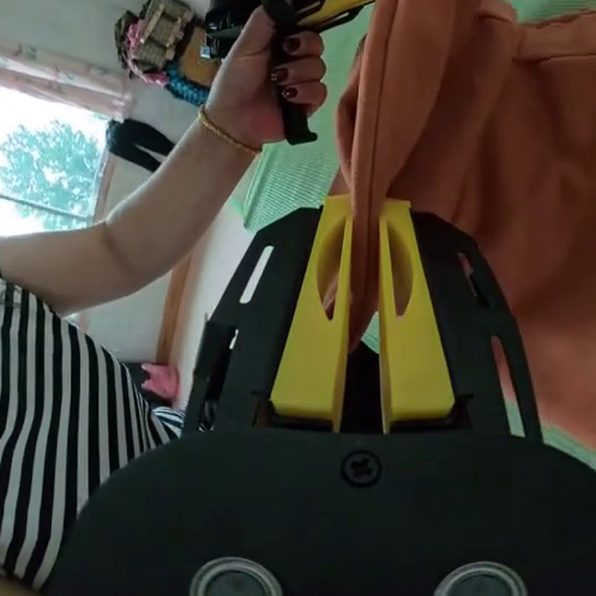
Please tell me the depth of the surface at (x=268, y=206) as seen from the camera.
1. 0.5m
2. 1.1m
-> 2. 1.1m
Depth of the surface at (x=170, y=13) from the viewer?
1. 1.6m
2. 2.5m
-> 2. 2.5m
Please estimate how far the surface at (x=112, y=24) lies from the surface at (x=170, y=40).
1. 0.6m
2. 1.3m
-> 2. 1.3m
What's the camera's distance to the surface at (x=118, y=17)?
1. 0.8m
2. 2.9m
3. 1.5m
4. 5.6m
-> 2. 2.9m
Identify whichever of the surface at (x=172, y=19) and the surface at (x=77, y=65) lies farther from the camera.
1. the surface at (x=172, y=19)
2. the surface at (x=77, y=65)
-> 2. the surface at (x=77, y=65)
